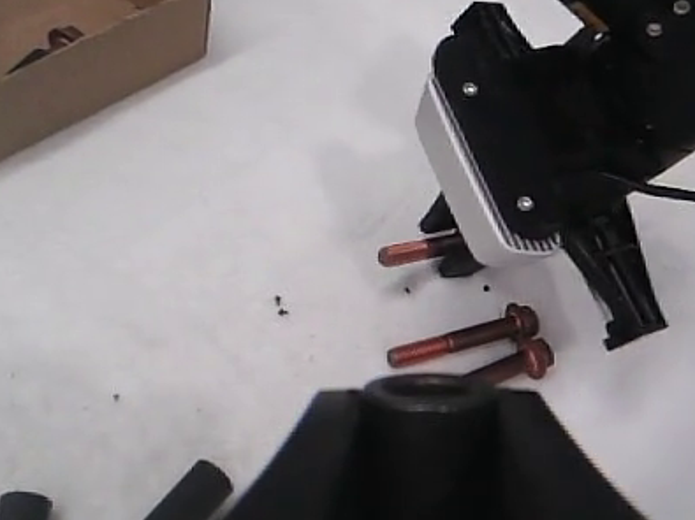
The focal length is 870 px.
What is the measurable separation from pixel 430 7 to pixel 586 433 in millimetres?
292

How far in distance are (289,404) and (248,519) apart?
0.927 ft

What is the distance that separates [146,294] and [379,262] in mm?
107

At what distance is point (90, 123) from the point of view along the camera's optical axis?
43.4 cm

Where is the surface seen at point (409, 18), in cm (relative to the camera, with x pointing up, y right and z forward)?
(15.0, 3.8, 53.1)

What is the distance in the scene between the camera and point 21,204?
39.9cm

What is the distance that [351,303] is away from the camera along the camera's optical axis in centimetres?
40.0

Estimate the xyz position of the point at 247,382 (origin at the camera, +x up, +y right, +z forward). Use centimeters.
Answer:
(-5.1, -4.1, 36.8)

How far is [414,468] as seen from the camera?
0.106 meters

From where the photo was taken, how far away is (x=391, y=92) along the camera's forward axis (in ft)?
1.604

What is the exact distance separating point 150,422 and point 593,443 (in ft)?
0.615

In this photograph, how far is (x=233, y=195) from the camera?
0.424m

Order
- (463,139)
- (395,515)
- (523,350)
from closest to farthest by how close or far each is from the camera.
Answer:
(395,515)
(463,139)
(523,350)

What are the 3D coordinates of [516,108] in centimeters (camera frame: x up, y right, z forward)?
(5.3, 5.8, 29.5)

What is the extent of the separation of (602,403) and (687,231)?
0.131 metres

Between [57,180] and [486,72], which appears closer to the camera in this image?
[486,72]

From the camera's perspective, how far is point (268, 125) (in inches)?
17.96

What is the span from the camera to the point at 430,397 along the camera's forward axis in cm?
10.9

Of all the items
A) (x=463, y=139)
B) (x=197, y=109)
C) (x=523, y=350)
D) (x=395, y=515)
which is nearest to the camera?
(x=395, y=515)

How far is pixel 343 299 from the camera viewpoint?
0.401 meters

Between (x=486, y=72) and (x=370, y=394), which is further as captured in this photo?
(x=486, y=72)

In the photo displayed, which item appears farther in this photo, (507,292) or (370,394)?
(507,292)

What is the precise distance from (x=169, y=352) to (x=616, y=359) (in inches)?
8.08
